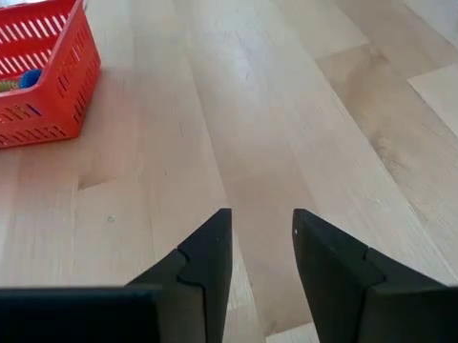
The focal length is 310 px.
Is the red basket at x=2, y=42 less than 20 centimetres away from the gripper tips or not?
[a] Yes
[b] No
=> [b]
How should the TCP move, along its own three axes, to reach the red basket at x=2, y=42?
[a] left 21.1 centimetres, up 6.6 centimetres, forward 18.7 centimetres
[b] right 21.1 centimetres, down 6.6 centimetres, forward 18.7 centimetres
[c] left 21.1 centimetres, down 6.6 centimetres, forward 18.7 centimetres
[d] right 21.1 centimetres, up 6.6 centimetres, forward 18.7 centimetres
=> [a]
